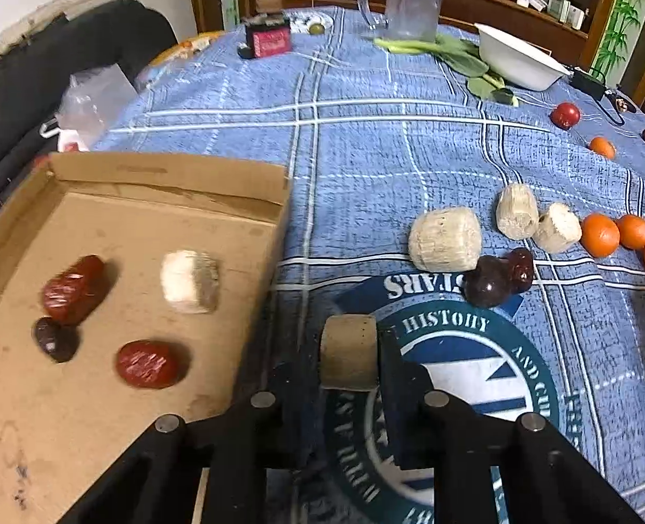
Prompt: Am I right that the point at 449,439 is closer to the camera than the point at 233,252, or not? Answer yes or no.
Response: Yes

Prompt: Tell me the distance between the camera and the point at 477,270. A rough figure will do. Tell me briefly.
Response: 0.15 m from the camera.

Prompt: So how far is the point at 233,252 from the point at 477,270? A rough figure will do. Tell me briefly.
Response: Around 0.13 m.

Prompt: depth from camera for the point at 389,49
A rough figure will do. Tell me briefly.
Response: Close to 0.35 m.

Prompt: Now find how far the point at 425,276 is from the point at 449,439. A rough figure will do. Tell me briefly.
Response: About 0.11 m.

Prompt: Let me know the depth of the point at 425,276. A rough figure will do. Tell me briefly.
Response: That's 0.16 m.

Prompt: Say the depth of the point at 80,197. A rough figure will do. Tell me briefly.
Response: I'd estimate 0.19 m.

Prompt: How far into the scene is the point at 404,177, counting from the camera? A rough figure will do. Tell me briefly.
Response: Maybe 0.20 m.

